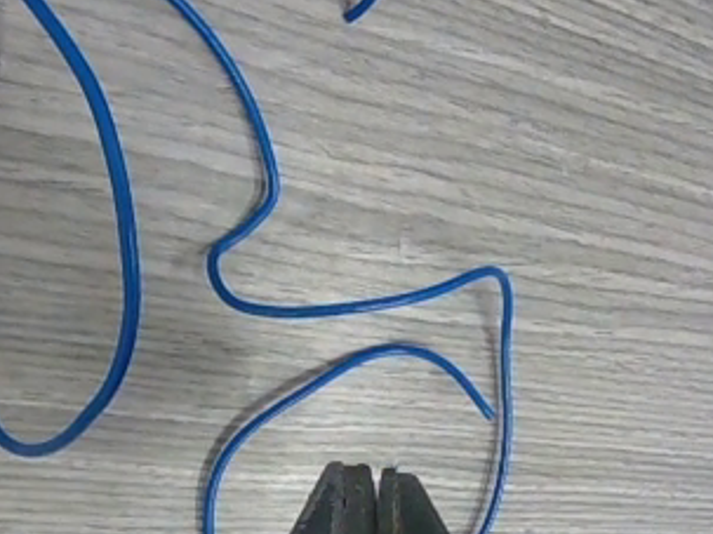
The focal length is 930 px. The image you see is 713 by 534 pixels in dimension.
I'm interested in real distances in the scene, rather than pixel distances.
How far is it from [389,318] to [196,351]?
1.53 inches

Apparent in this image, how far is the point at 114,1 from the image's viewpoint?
0.490 ft

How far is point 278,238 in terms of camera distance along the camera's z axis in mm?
169

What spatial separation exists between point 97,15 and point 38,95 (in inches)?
0.60

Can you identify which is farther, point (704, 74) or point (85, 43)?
point (704, 74)

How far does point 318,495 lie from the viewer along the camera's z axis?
4.85 inches

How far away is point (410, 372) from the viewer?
0.615ft

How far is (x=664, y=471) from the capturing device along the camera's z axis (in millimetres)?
226

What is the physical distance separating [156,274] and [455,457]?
0.254 ft

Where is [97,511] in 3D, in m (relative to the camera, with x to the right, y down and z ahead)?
(-0.047, 0.044, 0.165)

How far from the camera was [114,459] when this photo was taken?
16.4 cm

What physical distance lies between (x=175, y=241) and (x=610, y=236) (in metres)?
0.096

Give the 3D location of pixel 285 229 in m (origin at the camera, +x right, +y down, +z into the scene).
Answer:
(-0.013, -0.006, 0.169)

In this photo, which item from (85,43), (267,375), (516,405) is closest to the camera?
(85,43)

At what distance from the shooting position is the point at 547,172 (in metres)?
0.191

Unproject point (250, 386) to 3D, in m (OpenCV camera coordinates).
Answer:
(-0.020, 0.023, 0.173)

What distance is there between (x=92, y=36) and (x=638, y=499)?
0.538 feet

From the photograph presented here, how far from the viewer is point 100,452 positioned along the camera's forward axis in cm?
16.3

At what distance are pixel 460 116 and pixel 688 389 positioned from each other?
96mm

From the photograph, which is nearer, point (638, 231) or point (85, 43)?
point (85, 43)

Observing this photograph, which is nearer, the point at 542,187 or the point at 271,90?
the point at 271,90

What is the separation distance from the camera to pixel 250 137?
16.3cm

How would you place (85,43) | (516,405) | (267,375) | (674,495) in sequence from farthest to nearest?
(674,495), (516,405), (267,375), (85,43)
